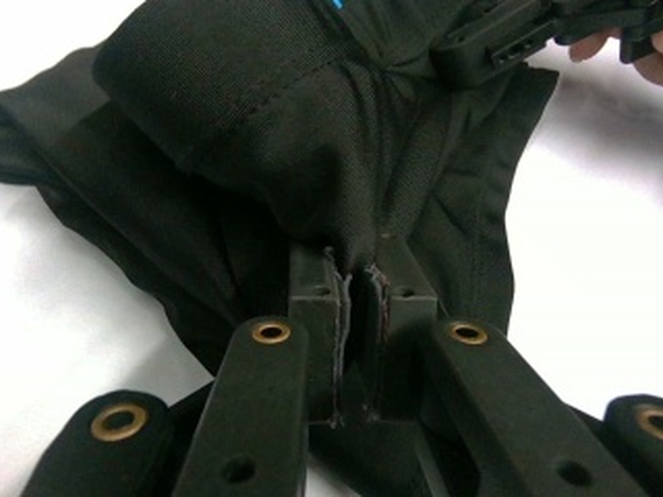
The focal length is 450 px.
Along the viewing direction, how far away is the spot at pixel x=657, y=266 (m)?
approx. 0.20 metres

The spot at pixel x=5, y=44: more than 0.3 metres from the lens or not? (Y/N)
N

Quick one: depth of the spot at pixel x=626, y=32 (m)?
approx. 0.18 metres

I'd like the distance from the camera to the spot at pixel x=114, y=187. (in m)
approx. 0.10 metres

What's the range from the camera to the spot at pixel x=106, y=67 (m)?
approx. 0.08 metres

